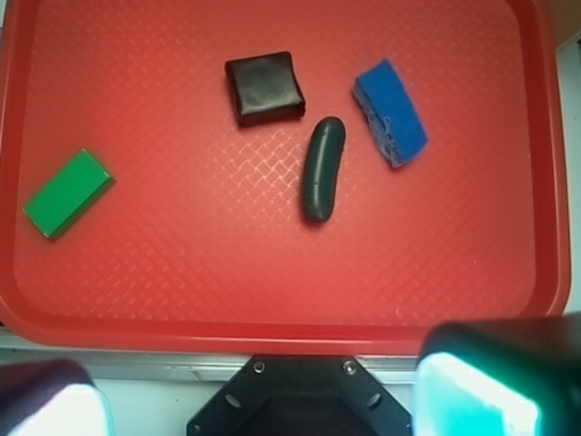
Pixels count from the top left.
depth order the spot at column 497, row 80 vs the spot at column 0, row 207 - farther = spot at column 497, row 80
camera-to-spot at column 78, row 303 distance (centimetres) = 27.8
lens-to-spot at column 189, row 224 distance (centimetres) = 29.0
